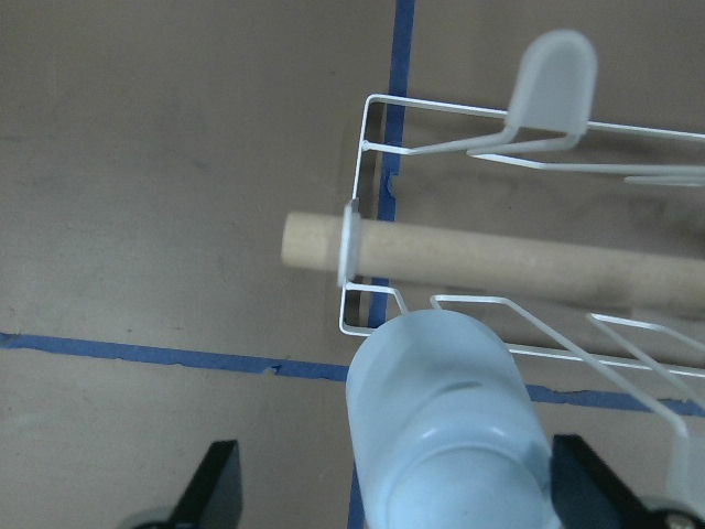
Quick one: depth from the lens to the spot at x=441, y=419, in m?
Around 0.15 m

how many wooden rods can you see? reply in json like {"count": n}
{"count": 1}

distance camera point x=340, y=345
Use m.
Around 0.30 m

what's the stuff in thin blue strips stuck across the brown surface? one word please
tape

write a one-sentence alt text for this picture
a pale blue cup-like object near a white wire rack with a wooden rod through it, on a brown surface marked with blue tape.

